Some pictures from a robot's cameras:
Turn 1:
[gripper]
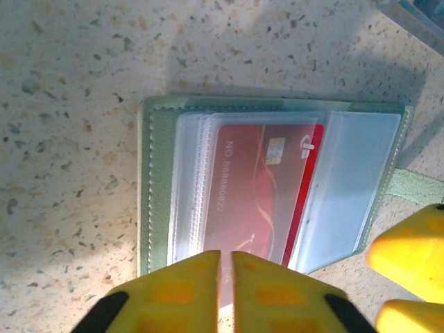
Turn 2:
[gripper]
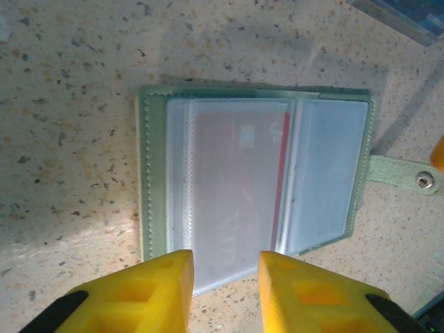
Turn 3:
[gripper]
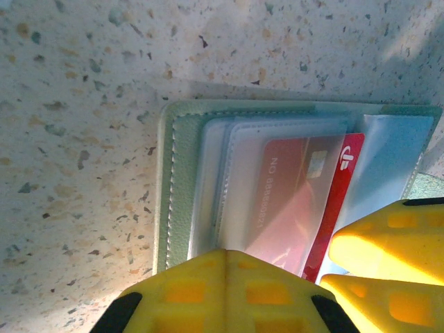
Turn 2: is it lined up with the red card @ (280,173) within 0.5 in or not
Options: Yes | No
No
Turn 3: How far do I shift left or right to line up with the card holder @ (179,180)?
Left: 0.6 in.
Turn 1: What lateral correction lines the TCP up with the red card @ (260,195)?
Right: 0.6 in.
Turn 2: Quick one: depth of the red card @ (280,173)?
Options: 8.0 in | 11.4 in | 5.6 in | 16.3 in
5.6 in
